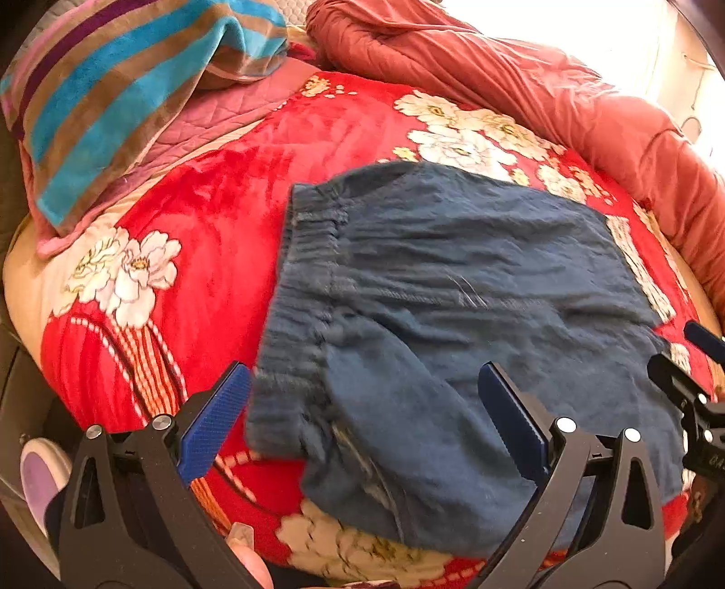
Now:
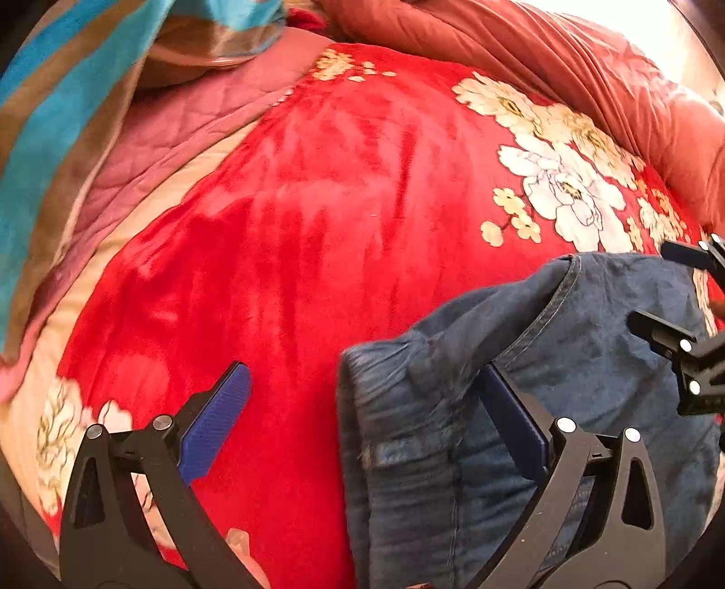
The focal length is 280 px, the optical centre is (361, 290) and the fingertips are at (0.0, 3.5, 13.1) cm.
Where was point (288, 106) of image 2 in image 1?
[283, 110]
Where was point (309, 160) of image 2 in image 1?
[290, 135]
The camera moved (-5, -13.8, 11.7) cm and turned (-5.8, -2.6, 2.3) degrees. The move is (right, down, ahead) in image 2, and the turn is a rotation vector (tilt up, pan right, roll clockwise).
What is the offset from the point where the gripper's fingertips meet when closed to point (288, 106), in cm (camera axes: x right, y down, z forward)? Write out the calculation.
Same point in image 1: (283, 110)
Lens distortion: too large to triangulate
Depth by eye ≈ 24.3 cm
Right of the camera ≈ -7.8 cm
Down from the camera ≈ -19.5 cm
Offset = (right, down, depth) - fingertips = (-7.8, -19.5, 24.3) - (0.0, 3.5, 13.1) = (-7.8, -23.0, 11.2) cm
Between the fingers? no
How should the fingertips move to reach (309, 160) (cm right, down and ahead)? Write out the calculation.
Same point in image 1: (290, 135)
Lens distortion: too large to triangulate
Depth by eye ≈ 18.8 cm
Right of the camera ≈ -3.9 cm
Down from the camera ≈ -9.5 cm
Offset = (right, down, depth) - fingertips = (-3.9, -9.5, 18.8) - (0.0, 3.5, 13.1) = (-3.9, -13.0, 5.7) cm
Between the fingers? no
